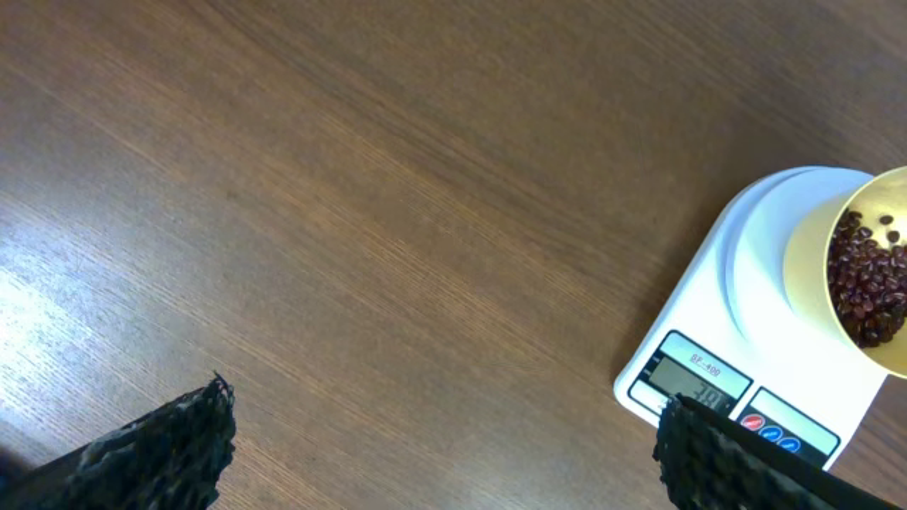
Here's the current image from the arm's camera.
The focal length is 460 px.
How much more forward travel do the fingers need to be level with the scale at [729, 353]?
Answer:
around 0.177 m
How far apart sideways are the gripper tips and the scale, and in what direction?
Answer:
right by 0.185 m
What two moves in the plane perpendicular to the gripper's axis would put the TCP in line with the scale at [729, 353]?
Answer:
right by 0.185 m / down by 0.122 m
